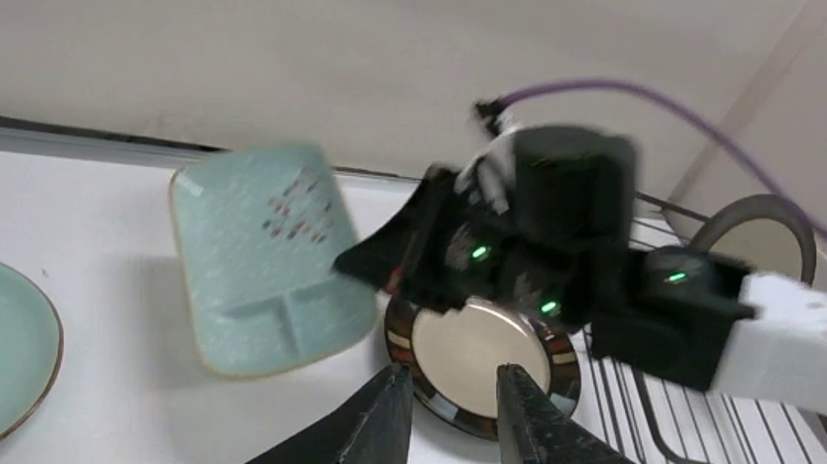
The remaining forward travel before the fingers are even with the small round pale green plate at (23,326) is 0.188 m.
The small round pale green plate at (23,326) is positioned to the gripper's left.
